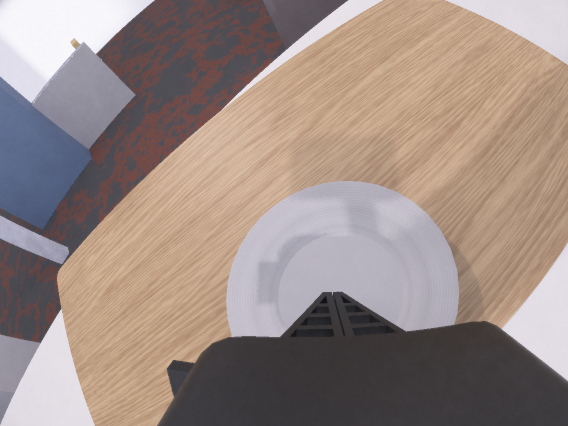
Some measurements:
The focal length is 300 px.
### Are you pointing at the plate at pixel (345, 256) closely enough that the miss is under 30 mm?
yes

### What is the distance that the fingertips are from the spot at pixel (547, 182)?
Close to 174 mm.

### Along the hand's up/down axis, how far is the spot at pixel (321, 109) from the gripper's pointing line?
Just 125 mm up.

